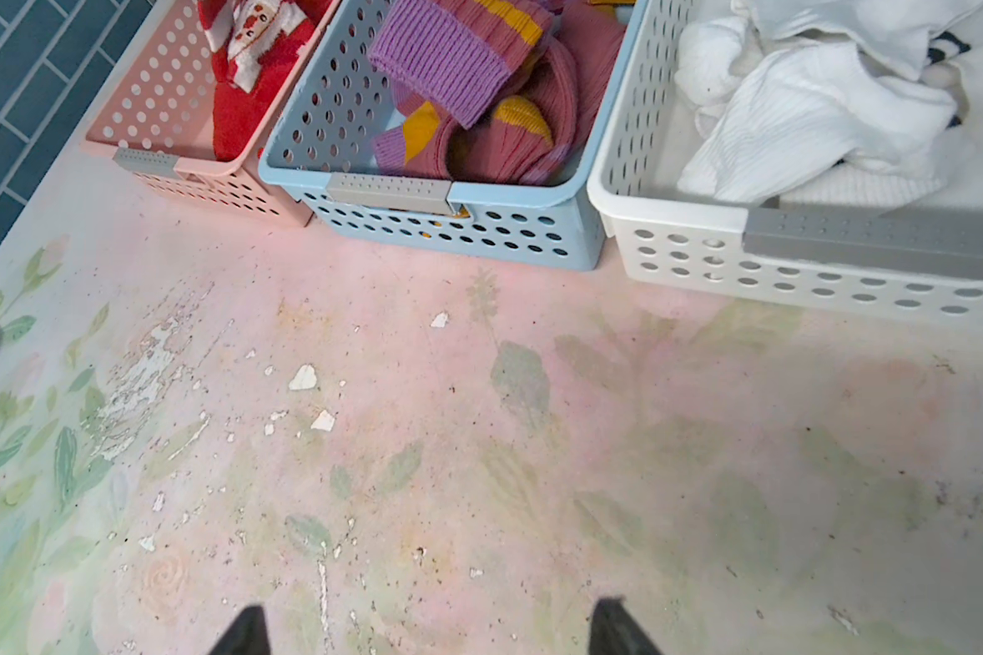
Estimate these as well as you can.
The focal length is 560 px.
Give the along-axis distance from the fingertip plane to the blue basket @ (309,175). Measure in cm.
In the gripper's forward direction, the gap from the tips to the blue basket @ (309,175) measures 26.7 cm.

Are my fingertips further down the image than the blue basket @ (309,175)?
Yes.

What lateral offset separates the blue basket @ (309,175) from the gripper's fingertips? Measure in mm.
The lateral move that lines the hand up with the blue basket @ (309,175) is 64 mm to the left.

